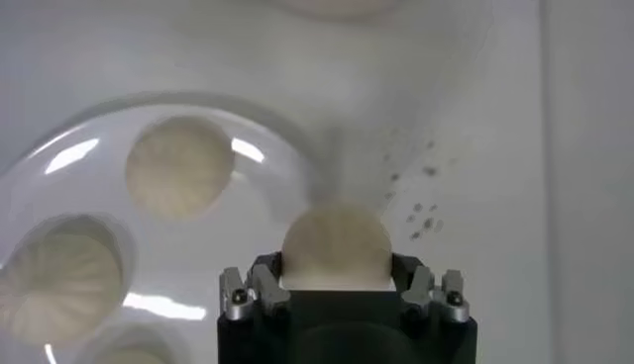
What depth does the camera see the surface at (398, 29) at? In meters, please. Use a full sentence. The camera's distance to the surface at (398, 29) comes out to 0.412 m.
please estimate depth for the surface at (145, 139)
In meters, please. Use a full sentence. The surface at (145, 139) lies at roughly 0.321 m from the camera.
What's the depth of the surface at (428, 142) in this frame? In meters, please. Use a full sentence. From where the picture was taken, the surface at (428, 142) is about 0.405 m away.
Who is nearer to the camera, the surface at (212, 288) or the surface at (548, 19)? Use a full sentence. Between the surface at (212, 288) and the surface at (548, 19), the one more in the foreground is the surface at (212, 288).
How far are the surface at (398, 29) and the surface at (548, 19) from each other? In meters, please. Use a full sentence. Measured in 3D, the distance from the surface at (398, 29) to the surface at (548, 19) is 0.199 m.
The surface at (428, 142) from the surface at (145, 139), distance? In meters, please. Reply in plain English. Straight-line distance, the surface at (428, 142) to the surface at (145, 139): 0.321 m.
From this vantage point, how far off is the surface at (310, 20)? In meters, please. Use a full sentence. The estimated depth of the surface at (310, 20) from the camera is 0.384 m.
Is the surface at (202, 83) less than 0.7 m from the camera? yes
